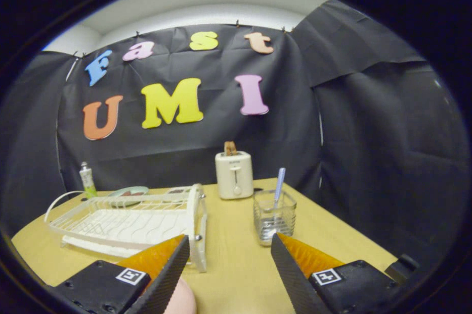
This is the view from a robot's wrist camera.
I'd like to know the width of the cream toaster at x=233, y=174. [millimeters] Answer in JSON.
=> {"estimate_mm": 117}
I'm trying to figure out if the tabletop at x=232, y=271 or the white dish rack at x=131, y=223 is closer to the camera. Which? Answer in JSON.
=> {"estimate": "tabletop"}
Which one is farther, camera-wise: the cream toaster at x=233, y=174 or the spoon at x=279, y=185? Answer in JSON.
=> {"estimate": "cream toaster"}
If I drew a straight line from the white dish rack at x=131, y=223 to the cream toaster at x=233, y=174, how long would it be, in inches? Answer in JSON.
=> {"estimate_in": 14.2}
